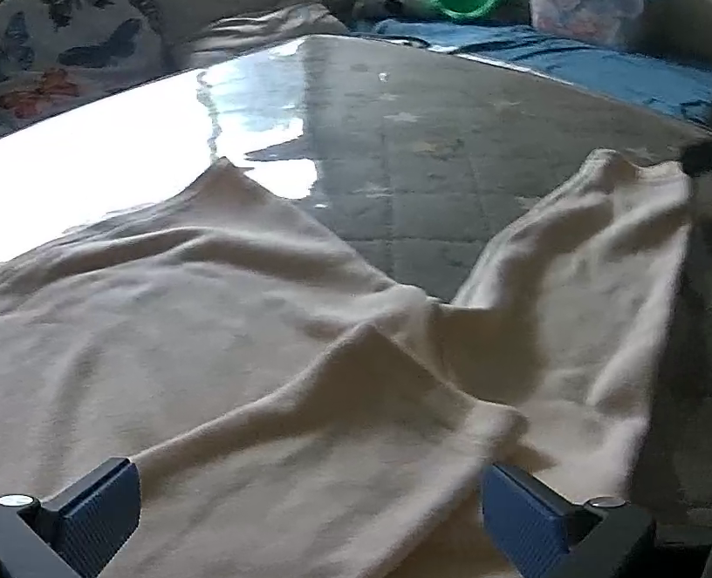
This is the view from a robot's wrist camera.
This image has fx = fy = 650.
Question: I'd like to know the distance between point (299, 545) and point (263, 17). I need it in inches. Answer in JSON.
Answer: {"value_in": 78.4}

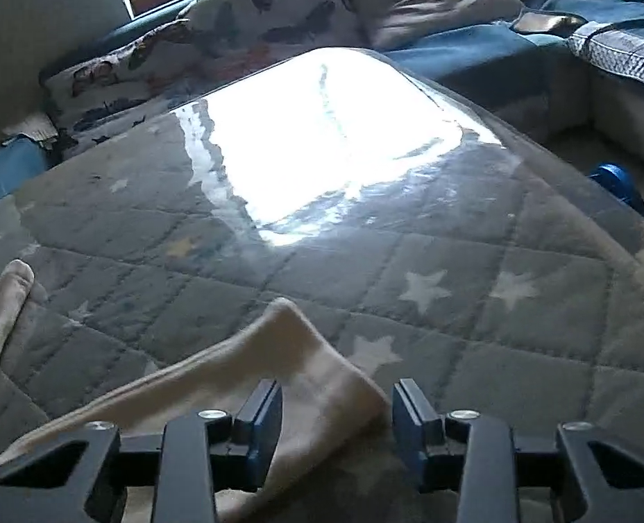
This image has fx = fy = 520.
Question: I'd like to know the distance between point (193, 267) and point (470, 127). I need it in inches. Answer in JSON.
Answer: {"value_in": 7.5}

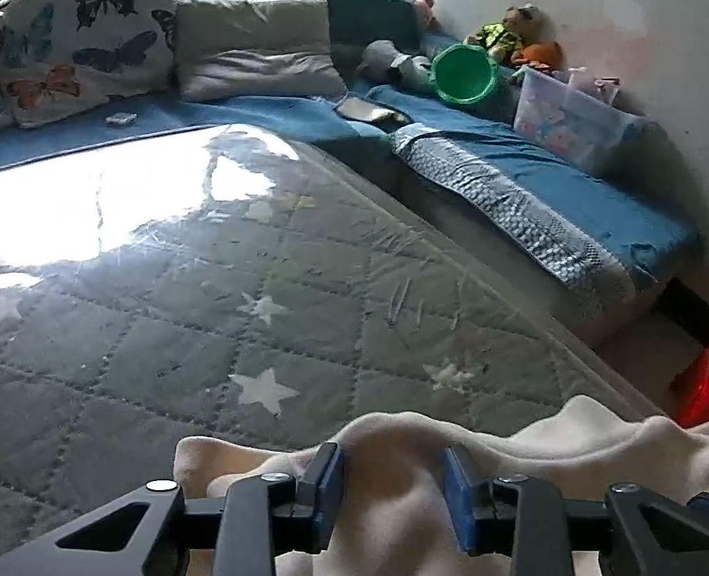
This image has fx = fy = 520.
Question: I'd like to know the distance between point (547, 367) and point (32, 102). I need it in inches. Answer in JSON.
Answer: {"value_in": 60.0}

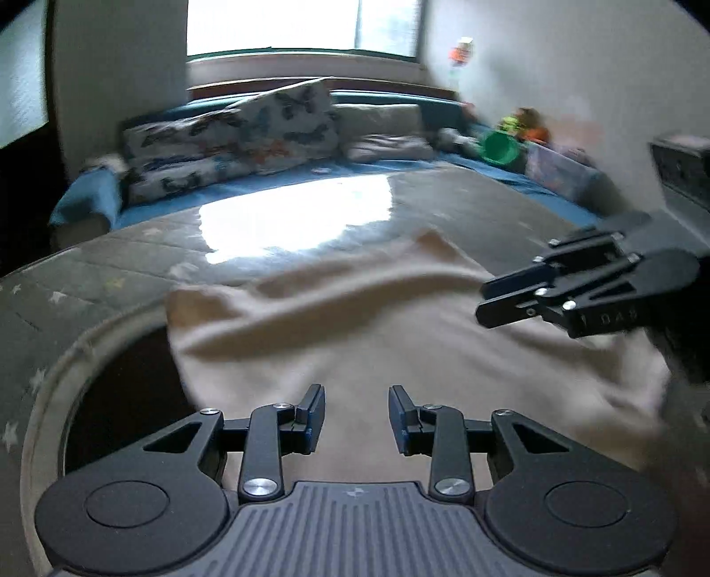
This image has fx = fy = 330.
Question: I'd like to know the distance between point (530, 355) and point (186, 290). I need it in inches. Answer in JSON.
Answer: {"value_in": 11.7}

